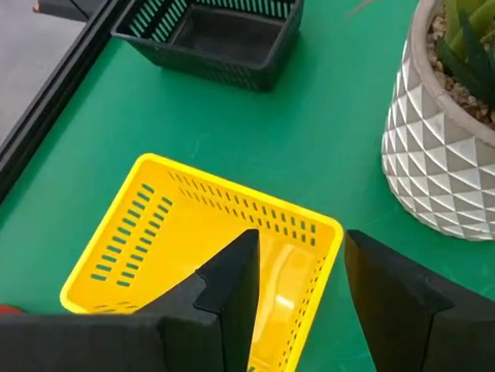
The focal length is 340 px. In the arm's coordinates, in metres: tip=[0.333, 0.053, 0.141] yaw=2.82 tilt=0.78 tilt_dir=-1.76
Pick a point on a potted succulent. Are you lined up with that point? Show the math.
Potted succulent: at (491, 140)
Where the gripper would land if it went straight down: (309, 286)
Gap right in the image ≈ 0.078 m
Gap up in the image ≈ 0.047 m
Image right, in the arm's axes = (cos(yaw), sin(yaw)) = (cos(2.82), sin(2.82)) = (-0.949, 0.316)
Image up, in the arm's axes = (-sin(yaw), cos(yaw)) = (-0.316, -0.949)
Move = gap right × image right + gap up × image up = 0.078 × (-0.949, 0.316) + 0.047 × (-0.316, -0.949) = (-0.089, -0.020) m
New position = tip + move = (0.333, 0.053) + (-0.089, -0.020) = (0.244, 0.033) m
Distance to move = √((-0.089)² + (-0.020)²) = 0.091 m
Lined up (within 0.02 m)? 0.091 ≥ 0.02, so no
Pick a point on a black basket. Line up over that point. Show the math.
Black basket: at (223, 40)
Where the gripper would land if it went straight down: (309, 286)
Gap right in the image ≈ -0.078 m
Gap up in the image ≈ 0.252 m
Image right, in the arm's axes = (cos(yaw), sin(yaw)) = (cos(2.82), sin(2.82)) = (-0.949, 0.316)
Image up, in the arm's axes = (-sin(yaw), cos(yaw)) = (-0.316, -0.949)
Move = gap right × image right + gap up × image up = -0.078 × (-0.949, 0.316) + 0.252 × (-0.316, -0.949) = (-0.006, -0.264) m
New position = tip + move = (0.333, 0.053) + (-0.006, -0.264) = (0.327, -0.211) m
Distance to move = √((-0.006)² + (-0.264)²) = 0.264 m
Lined up already (within 0.02 m)? 0.264 ≥ 0.02, so no
